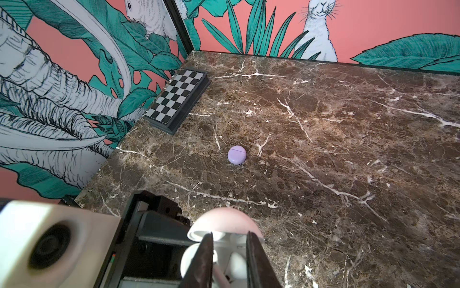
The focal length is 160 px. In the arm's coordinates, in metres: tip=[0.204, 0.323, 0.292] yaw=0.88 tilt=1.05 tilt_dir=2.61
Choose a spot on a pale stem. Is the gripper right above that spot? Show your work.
Pale stem: at (220, 274)
Going straight down, the gripper lands at: (229, 242)
Offset right in the image ≈ -0.005 m
Offset up in the image ≈ -0.016 m
Image right, in the arm's axes = (cos(yaw), sin(yaw)) = (cos(0.88), sin(0.88)) = (0.637, 0.771)
Image up, in the arm's axes = (-sin(yaw), cos(yaw)) = (-0.771, 0.637)
Move = offset right · image right + offset up · image up = -0.005 · (0.637, 0.771) + (-0.016) · (-0.771, 0.637) = (0.009, -0.014) m
Target = tip + move = (0.204, 0.323) + (0.009, -0.014) = (0.213, 0.309) m
Length of the move = √(0.009² + (-0.014)²) = 0.017 m
Lined up (within 0.02 m)? 0.017 < 0.02, so yes
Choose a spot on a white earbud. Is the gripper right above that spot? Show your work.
White earbud: at (238, 264)
Going straight down, the gripper lands at: (229, 242)
Offset right in the image ≈ 0.005 m
Offset up in the image ≈ -0.012 m
Image right, in the arm's axes = (cos(yaw), sin(yaw)) = (cos(0.88), sin(0.88)) = (0.637, 0.771)
Image up, in the arm's axes = (-sin(yaw), cos(yaw)) = (-0.771, 0.637)
Move = offset right · image right + offset up · image up = 0.005 · (0.637, 0.771) + (-0.012) · (-0.771, 0.637) = (0.012, -0.004) m
Target = tip + move = (0.204, 0.323) + (0.012, -0.004) = (0.216, 0.319) m
Length of the move = √(0.012² + (-0.004)²) = 0.013 m
Lined up (within 0.02 m)? 0.013 < 0.02, so yes
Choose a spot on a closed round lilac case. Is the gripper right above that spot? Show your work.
Closed round lilac case: at (236, 155)
Going straight down, the gripper lands at: (229, 242)
Offset right in the image ≈ -0.041 m, after correcting for the viewing angle (in raw pixels, the point is right of the landing spot)
Offset up in the image ≈ 0.201 m
Image right, in the arm's axes = (cos(yaw), sin(yaw)) = (cos(0.88), sin(0.88)) = (0.637, 0.771)
Image up, in the arm's axes = (-sin(yaw), cos(yaw)) = (-0.771, 0.637)
Move = offset right · image right + offset up · image up = -0.041 · (0.637, 0.771) + 0.201 · (-0.771, 0.637) = (-0.181, 0.096) m
Target = tip + move = (0.204, 0.323) + (-0.181, 0.096) = (0.023, 0.419) m
Length of the move = √((-0.181)² + 0.096²) = 0.205 m
Lined up (within 0.02 m)? 0.205 ≥ 0.02, so no
